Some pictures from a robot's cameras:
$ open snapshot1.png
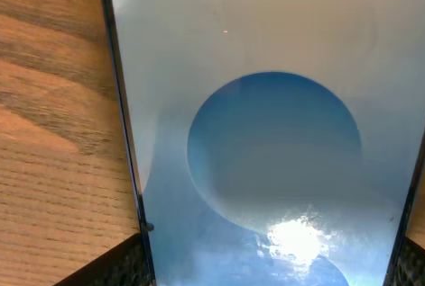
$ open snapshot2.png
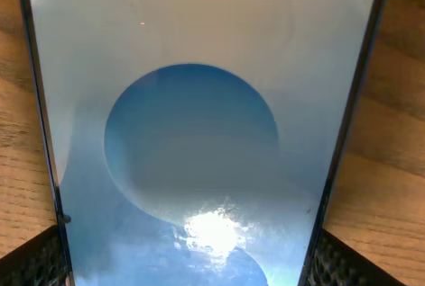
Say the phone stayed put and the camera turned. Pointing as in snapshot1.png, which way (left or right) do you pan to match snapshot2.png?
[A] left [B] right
B
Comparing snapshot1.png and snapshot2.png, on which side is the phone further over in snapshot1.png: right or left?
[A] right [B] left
A
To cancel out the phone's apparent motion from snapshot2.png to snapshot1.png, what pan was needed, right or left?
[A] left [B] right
B
